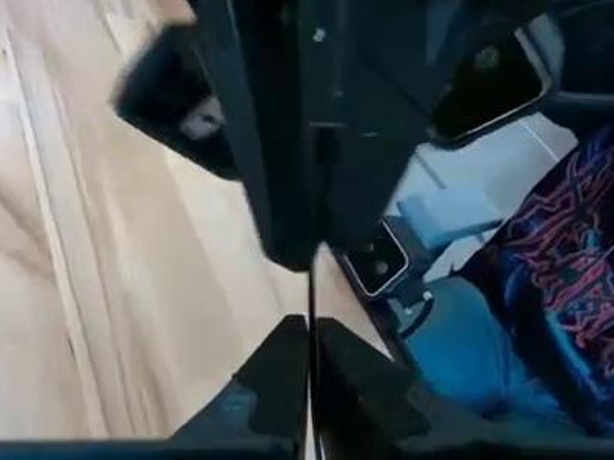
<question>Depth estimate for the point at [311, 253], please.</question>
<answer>Around 107 millimetres.</answer>
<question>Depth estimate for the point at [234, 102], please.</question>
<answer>Around 109 millimetres.</answer>
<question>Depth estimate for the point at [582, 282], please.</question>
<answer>Around 542 millimetres.</answer>
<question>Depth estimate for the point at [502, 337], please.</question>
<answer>Around 664 millimetres.</answer>
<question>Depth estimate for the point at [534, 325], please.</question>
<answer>Around 606 millimetres.</answer>
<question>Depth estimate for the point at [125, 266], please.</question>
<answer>Around 291 millimetres.</answer>
